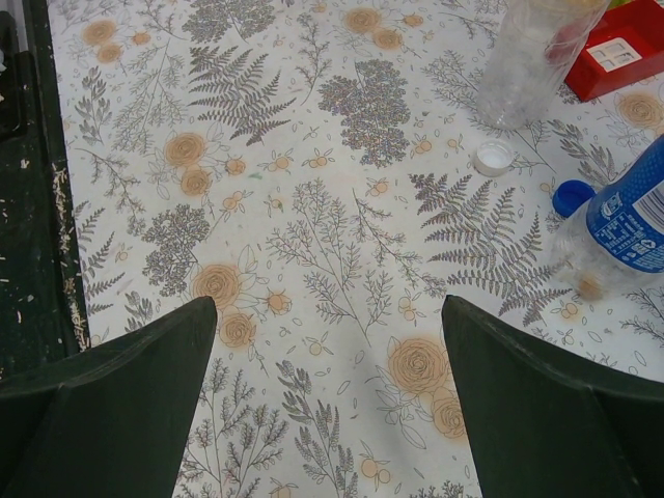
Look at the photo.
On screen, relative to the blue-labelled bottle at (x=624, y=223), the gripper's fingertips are lower.
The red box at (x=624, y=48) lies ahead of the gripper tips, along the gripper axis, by 33.0 centimeters.
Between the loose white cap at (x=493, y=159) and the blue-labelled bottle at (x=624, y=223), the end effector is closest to the blue-labelled bottle.
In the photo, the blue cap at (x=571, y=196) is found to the right of the gripper.
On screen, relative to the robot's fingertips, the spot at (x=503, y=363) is lower.
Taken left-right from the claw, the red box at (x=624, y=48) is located 28.7 centimeters right.
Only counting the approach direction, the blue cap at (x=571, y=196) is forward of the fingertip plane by 16.8 centimeters.
